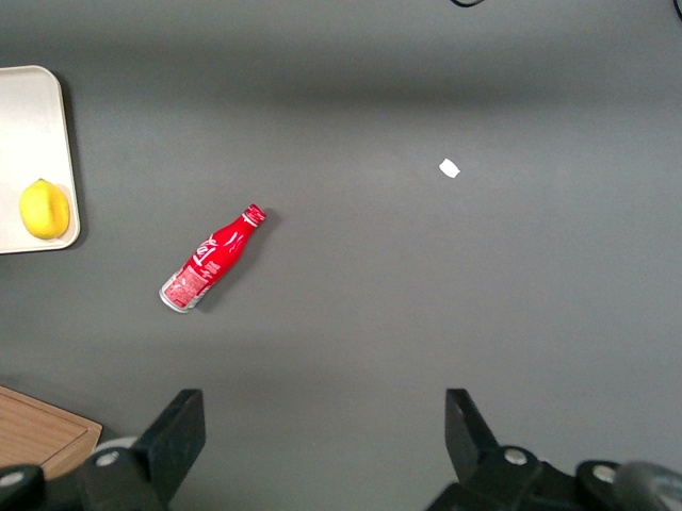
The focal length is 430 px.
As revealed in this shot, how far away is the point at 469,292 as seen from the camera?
599mm

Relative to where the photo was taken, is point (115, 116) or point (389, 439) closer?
point (115, 116)

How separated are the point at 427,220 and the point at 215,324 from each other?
332 millimetres

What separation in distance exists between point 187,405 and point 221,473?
1.967 feet

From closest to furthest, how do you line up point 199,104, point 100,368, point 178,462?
1. point 178,462
2. point 199,104
3. point 100,368

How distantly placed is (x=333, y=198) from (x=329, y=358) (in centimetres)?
22.9

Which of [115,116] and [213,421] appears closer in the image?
[115,116]

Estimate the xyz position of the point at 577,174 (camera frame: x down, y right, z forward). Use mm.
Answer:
(-107, 313, 581)

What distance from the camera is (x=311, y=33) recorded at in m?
0.557

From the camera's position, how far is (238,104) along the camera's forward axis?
1.861 feet

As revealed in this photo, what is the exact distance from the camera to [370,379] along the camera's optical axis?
2.019 feet

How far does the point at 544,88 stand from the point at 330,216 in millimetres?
332

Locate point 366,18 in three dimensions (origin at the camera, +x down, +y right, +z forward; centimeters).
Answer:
(-30.7, 2.4, 55.7)

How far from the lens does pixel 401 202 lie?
584 mm

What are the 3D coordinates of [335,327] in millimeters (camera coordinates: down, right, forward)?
(107, -18, 604)

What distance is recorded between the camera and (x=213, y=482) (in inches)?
25.09

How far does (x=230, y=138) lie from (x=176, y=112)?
78mm

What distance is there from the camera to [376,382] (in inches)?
24.25

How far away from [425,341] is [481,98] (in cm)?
34.4

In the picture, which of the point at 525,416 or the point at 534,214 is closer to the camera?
the point at 534,214

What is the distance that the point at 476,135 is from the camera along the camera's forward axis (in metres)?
0.574

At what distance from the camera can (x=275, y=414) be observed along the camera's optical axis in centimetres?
62.2

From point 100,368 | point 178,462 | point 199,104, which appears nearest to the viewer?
point 178,462
